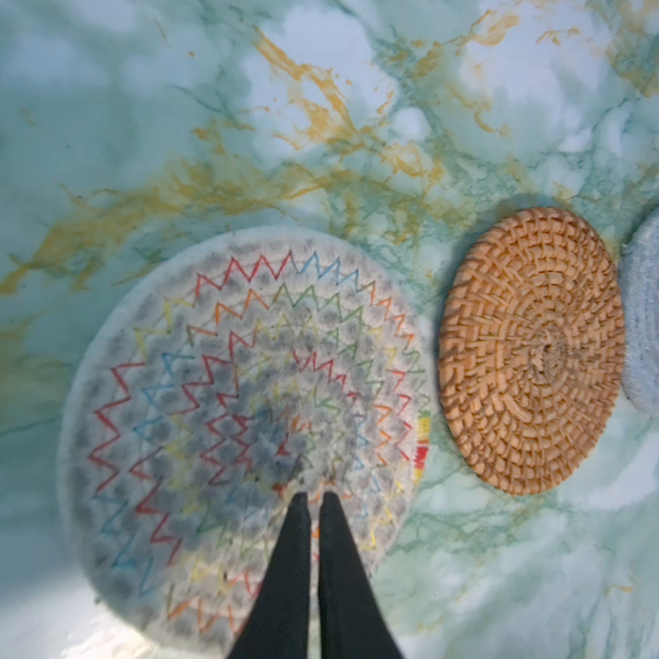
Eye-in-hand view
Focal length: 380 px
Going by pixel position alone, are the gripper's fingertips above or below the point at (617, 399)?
The gripper's fingertips appear below the point at (617, 399) in the photo.
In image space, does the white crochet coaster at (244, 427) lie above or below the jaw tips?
The white crochet coaster at (244, 427) appears above the jaw tips in the shot.
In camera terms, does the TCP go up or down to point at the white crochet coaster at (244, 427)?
Up in the wrist-cam view.
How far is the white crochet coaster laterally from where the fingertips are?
That's 1.7 centimetres left.
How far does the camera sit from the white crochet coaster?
It's 10.0 centimetres away.
